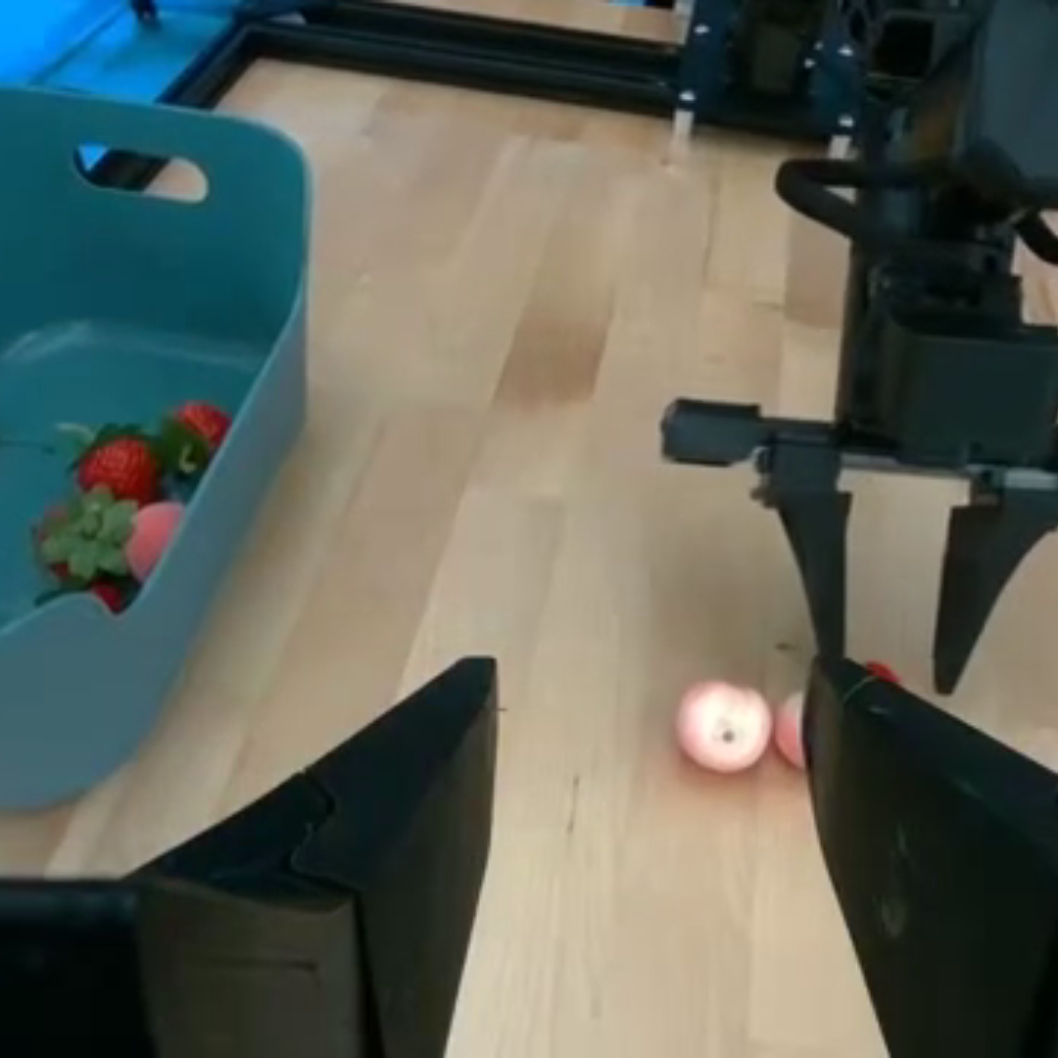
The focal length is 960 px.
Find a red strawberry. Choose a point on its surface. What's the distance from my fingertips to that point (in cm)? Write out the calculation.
Where the fingertips would meet: at (657, 705), depth ~ 11.0 cm
Red strawberry: at (121, 468), depth ~ 38.6 cm
Ahead = object depth - fingertip depth = 38.6 - 11.0 = 27.6 cm
Right of the fingertips ~ -19.2 cm
Down from the fingertips ~ -4.8 cm
Total distance = sqrt(ahead**2 + right**2 + down**2) = sqrt(27.6**2 + (-19.2)**2 + (-4.8)**2) = 34.0 cm
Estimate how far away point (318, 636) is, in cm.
37.9
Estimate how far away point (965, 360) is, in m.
0.276
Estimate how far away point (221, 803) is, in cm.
33.4
